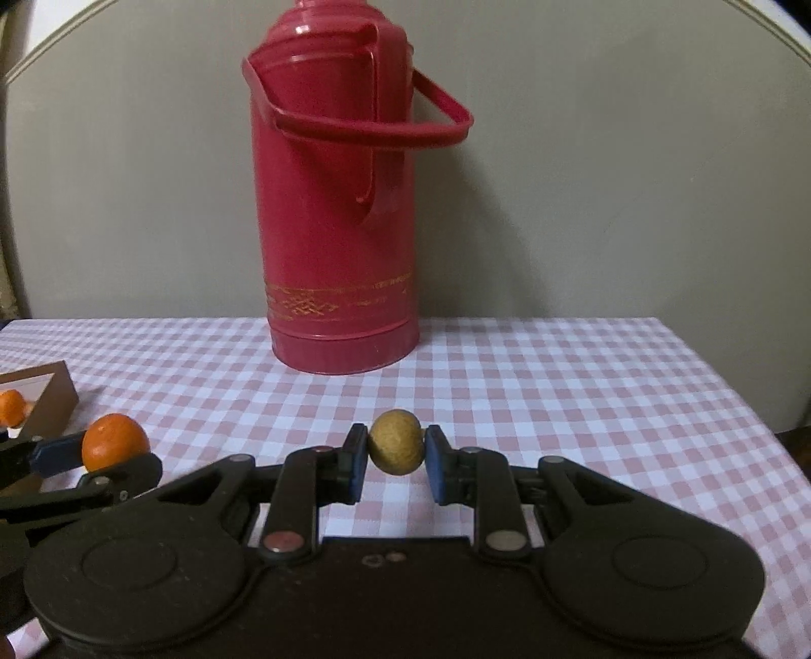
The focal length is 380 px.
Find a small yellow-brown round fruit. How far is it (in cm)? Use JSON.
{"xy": [396, 442], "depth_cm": 13.0}
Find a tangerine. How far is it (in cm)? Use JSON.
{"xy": [115, 441], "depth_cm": 14.2}
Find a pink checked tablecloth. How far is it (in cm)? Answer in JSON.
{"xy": [583, 386], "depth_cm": 30.1}
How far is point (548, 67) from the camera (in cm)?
31.7
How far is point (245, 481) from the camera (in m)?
0.080
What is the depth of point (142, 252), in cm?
45.3
